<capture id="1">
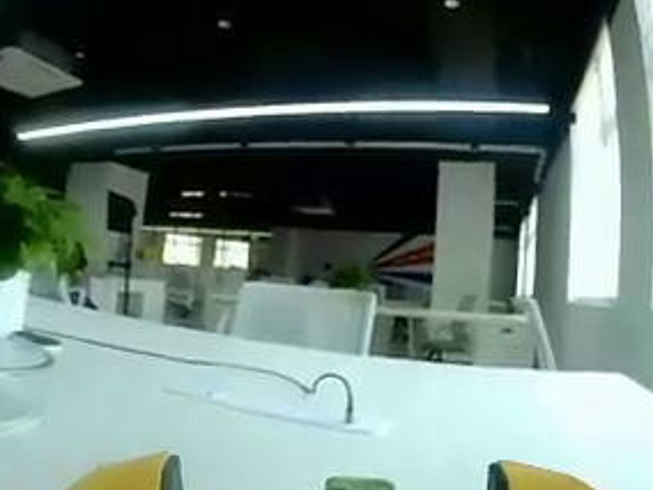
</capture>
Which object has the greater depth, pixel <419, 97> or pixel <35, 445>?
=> Pixel <419, 97> lies farther out.
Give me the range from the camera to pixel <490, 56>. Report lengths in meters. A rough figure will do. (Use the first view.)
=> The depth is 3.4 metres.
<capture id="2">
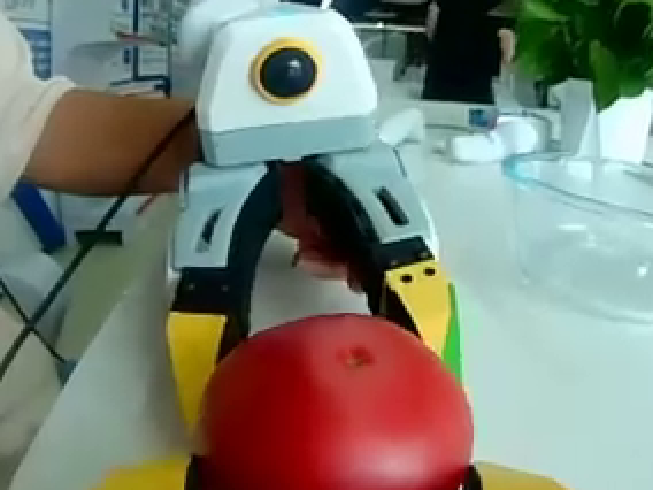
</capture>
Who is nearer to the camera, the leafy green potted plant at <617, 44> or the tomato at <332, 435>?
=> The closer one is the tomato.
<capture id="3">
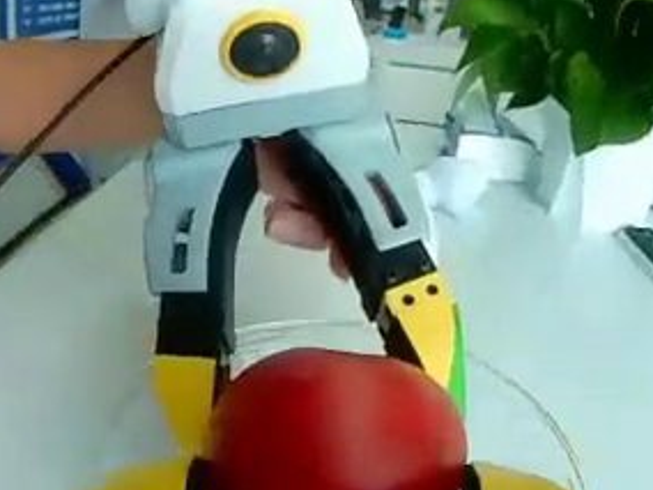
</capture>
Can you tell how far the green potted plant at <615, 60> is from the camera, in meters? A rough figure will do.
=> Roughly 0.3 metres.
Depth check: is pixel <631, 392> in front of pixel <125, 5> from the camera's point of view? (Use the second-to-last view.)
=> Yep.
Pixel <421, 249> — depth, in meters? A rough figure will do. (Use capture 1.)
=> Around 5.4 metres.
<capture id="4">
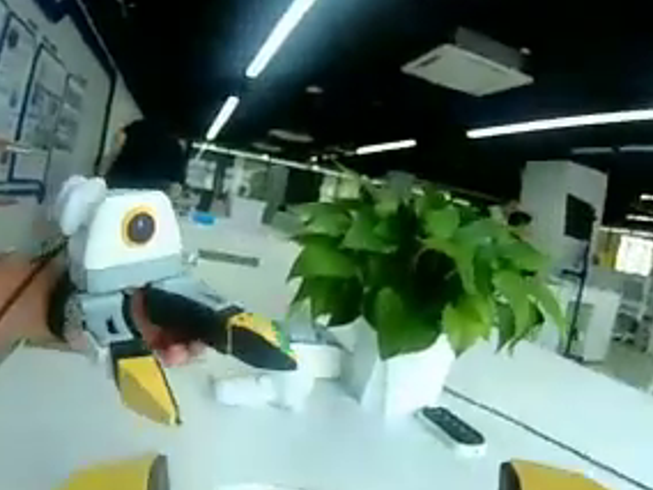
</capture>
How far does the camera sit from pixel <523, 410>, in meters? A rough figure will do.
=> That's 0.7 metres.
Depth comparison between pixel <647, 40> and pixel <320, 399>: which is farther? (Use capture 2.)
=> That's pixel <647, 40>.
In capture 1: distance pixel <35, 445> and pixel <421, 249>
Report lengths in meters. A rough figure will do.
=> About 5.2 metres, straight-line.
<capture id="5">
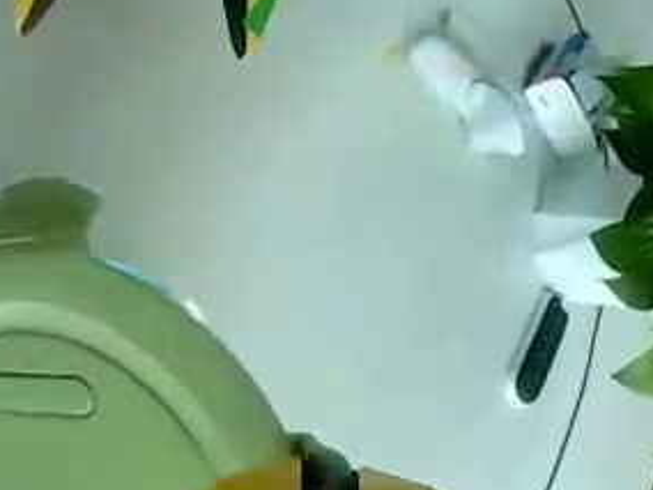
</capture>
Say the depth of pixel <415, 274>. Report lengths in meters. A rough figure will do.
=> The camera is 0.4 metres from pixel <415, 274>.
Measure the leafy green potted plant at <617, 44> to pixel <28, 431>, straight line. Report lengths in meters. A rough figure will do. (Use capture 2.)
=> Roughly 0.7 metres in a straight line.
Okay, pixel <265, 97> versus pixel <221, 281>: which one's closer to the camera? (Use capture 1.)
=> Pixel <265, 97> is closer.
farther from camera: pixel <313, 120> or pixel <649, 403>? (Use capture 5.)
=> Farther: pixel <649, 403>
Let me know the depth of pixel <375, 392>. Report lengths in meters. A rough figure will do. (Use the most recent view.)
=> The depth is 0.3 metres.
